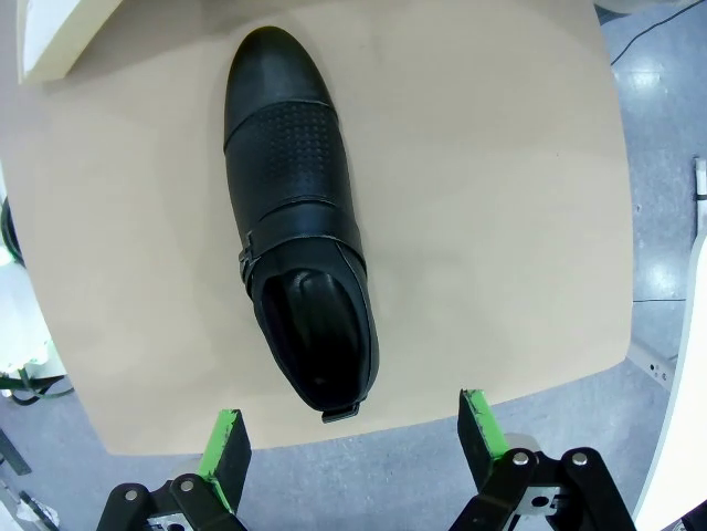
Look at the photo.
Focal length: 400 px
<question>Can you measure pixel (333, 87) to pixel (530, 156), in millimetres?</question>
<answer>~158 millimetres</answer>
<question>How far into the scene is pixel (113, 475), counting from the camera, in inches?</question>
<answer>~55.1 inches</answer>
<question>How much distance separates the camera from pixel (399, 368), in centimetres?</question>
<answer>~34.4 centimetres</answer>
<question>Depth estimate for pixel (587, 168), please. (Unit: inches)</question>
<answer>~10.4 inches</answer>
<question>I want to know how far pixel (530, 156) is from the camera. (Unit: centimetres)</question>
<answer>~27.1 centimetres</answer>
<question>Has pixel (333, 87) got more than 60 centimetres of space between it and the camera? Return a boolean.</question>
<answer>false</answer>
